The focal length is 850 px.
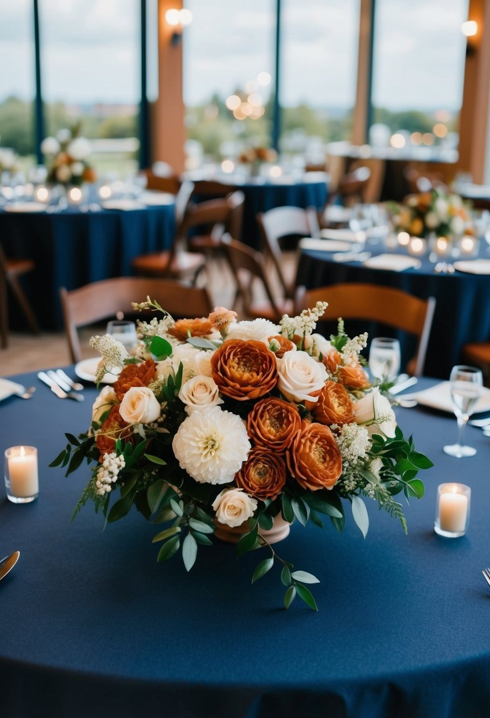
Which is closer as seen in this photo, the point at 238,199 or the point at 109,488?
the point at 109,488

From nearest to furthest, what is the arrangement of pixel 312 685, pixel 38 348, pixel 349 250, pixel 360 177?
pixel 312 685, pixel 349 250, pixel 38 348, pixel 360 177

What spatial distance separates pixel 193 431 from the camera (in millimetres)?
1240

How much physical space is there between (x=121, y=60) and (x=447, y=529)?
904 cm

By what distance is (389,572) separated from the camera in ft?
4.60

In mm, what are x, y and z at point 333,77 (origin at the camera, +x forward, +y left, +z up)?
(11447, -1191, 3786)

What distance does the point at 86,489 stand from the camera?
129cm

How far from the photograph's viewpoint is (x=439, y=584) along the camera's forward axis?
136 centimetres

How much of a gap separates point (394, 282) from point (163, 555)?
299 cm

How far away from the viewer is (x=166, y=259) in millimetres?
5875

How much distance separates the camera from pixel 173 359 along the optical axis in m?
1.38

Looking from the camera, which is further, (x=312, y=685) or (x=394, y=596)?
(x=394, y=596)

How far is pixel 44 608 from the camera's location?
50.1 inches

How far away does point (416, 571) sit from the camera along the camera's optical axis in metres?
1.40

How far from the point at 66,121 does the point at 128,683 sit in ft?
29.8

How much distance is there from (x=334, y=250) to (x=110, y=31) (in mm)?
6167

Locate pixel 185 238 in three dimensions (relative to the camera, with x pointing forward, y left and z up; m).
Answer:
(7.44, 0.52, 1.05)

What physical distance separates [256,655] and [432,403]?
1123 millimetres

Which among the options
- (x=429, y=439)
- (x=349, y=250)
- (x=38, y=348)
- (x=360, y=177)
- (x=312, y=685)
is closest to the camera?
(x=312, y=685)

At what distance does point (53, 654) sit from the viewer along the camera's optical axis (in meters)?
1.16

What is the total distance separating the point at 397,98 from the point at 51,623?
11330mm

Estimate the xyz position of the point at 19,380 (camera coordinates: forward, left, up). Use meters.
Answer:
(2.31, 0.61, -0.06)
